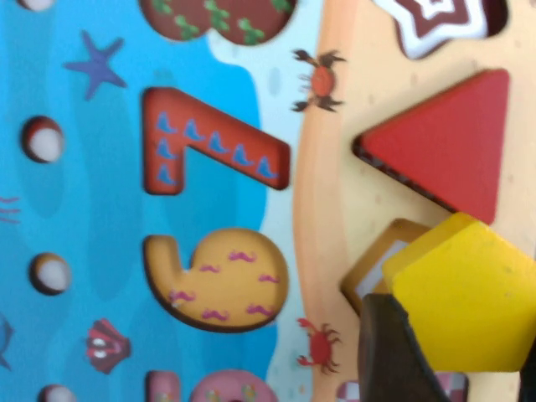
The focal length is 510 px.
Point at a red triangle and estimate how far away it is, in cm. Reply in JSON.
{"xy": [451, 151], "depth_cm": 12.0}
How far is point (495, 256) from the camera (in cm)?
10.9
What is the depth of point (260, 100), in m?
0.126
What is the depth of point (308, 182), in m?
0.128
